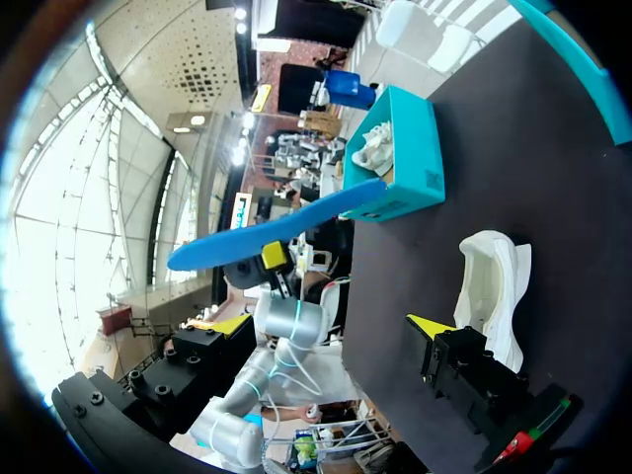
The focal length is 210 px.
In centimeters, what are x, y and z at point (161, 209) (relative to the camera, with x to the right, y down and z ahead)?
(-500.8, -98.4, 463.2)

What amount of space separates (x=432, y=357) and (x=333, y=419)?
2981 millimetres

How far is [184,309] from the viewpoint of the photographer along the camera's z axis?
5261 millimetres

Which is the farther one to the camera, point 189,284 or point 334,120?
point 189,284

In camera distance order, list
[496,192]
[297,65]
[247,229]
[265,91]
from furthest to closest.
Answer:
1. [265,91]
2. [297,65]
3. [496,192]
4. [247,229]

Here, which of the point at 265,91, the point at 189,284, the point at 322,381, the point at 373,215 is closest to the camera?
the point at 373,215

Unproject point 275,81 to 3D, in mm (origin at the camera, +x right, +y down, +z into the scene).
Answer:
(-1718, -5059, 4899)

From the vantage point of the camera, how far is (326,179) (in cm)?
204.5

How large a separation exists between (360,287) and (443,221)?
0.50m

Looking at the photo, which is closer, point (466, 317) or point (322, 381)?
point (466, 317)

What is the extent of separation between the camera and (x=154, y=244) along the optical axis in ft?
14.70

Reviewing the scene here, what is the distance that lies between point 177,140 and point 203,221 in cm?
290.9

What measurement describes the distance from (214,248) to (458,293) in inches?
16.24

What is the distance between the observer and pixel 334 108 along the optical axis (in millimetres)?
4881

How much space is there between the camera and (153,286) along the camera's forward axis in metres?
4.25

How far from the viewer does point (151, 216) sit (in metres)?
4.21

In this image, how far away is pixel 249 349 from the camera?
98 mm

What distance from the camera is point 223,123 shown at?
5148mm

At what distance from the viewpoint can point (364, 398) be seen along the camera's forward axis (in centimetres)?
81.5

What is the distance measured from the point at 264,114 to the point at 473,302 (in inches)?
274.46

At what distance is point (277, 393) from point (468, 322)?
86.0 cm

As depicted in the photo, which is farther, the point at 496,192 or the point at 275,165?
the point at 275,165

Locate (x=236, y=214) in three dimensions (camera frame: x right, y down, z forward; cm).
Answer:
(-320.2, -96.6, 659.0)
